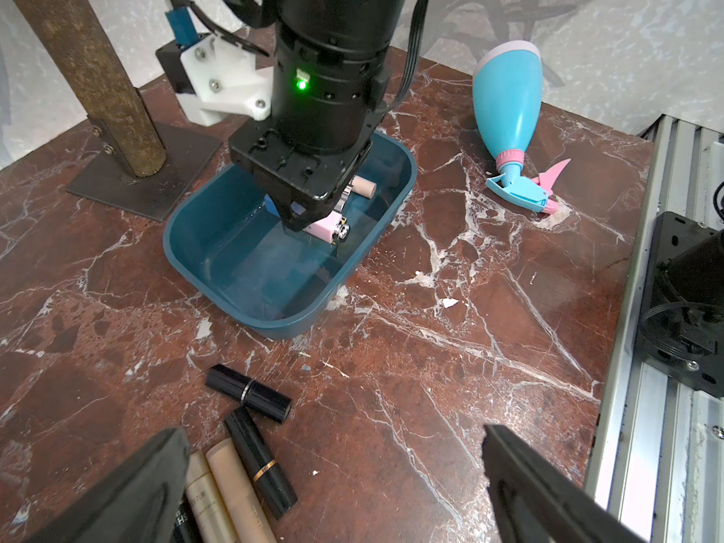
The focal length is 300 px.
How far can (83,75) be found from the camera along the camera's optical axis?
0.853 ft

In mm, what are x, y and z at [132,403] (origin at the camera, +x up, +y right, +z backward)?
(-108, -200, -247)

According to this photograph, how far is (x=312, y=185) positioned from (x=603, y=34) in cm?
57.3

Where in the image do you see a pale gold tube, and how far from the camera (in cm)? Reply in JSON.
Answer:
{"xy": [206, 498], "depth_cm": 21.0}

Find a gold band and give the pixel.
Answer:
(264, 470)

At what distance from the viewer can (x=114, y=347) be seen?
266 mm

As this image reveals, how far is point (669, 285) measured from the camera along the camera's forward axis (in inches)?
13.39

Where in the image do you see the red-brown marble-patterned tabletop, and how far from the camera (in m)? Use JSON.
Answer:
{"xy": [416, 376], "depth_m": 0.286}

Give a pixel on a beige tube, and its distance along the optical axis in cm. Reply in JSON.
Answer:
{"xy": [235, 494], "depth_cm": 21.4}

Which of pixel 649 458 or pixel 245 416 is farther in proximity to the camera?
pixel 649 458

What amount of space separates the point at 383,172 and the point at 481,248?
14.3 cm

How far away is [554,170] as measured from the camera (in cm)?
40.0

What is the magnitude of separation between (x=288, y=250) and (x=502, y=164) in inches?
11.26

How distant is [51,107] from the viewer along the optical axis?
0.395 metres

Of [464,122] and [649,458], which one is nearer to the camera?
[649,458]

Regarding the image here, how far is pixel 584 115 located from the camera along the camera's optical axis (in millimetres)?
567

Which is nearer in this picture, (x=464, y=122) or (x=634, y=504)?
(x=634, y=504)

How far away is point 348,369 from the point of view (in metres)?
0.282

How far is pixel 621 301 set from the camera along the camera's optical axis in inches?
13.66

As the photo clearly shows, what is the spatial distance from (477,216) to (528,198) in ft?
0.212

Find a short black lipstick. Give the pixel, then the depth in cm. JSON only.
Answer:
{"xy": [248, 392], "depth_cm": 24.6}

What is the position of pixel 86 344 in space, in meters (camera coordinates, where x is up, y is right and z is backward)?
(-0.065, -0.262, -0.264)
